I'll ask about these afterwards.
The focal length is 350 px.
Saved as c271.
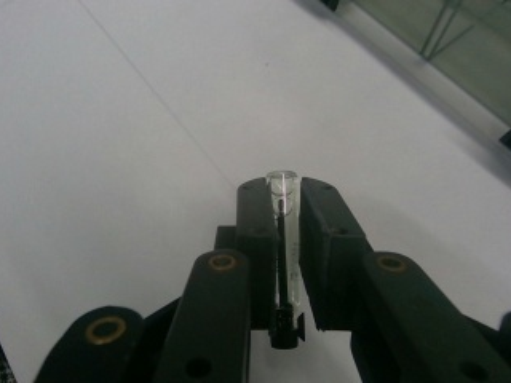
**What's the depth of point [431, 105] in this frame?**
~14.7cm

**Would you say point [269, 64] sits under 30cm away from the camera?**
yes

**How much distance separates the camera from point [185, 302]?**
~5.9cm

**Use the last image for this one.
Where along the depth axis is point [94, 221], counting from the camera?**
~14.5cm

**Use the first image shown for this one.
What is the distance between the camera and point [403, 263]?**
~7.0cm

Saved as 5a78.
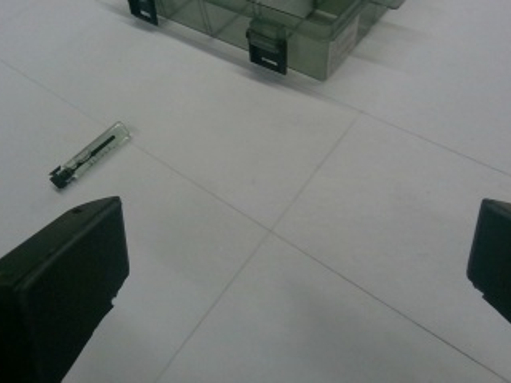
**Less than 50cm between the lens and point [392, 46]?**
yes

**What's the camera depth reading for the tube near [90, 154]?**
~20.6cm

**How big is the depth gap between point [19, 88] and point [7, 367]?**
~19.7cm

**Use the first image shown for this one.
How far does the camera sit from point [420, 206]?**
~13.4cm

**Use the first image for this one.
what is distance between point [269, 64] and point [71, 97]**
~9.7cm

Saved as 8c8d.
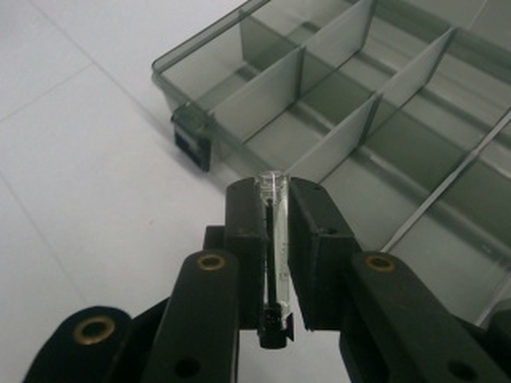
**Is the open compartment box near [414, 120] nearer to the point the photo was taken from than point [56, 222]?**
yes

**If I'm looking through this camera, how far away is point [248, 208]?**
~8.8cm

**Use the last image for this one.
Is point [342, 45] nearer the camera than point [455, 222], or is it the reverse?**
point [455, 222]

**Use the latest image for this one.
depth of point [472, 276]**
~16.3cm

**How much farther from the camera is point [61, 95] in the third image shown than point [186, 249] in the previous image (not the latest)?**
5.4cm

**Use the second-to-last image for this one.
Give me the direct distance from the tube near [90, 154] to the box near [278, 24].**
~13.3cm

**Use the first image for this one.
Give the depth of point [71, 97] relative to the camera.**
~16.6cm

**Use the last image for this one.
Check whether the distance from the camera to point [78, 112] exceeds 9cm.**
yes

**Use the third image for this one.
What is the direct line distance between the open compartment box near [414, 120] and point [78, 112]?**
~19.8cm

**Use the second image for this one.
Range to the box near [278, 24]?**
~19.7cm

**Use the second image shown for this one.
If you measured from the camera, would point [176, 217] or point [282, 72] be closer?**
point [176, 217]

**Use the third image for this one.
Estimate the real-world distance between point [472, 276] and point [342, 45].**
~14.5cm

